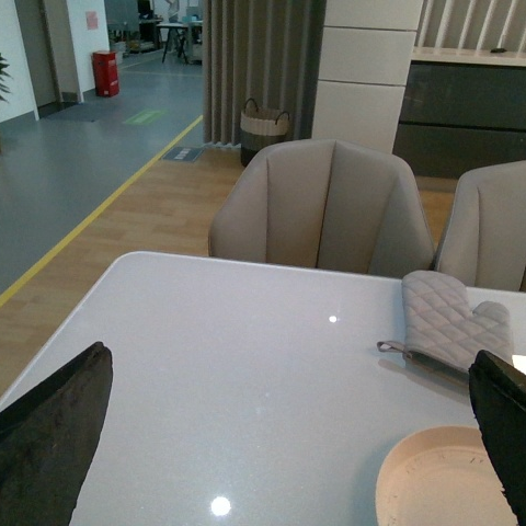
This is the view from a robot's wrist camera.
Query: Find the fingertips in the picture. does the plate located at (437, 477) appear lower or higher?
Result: lower
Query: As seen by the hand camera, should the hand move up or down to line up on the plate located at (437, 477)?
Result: down
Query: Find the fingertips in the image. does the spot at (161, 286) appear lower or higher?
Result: higher
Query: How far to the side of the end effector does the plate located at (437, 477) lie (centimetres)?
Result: right: 18.3cm
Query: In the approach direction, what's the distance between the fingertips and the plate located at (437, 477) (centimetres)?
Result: 19.6cm
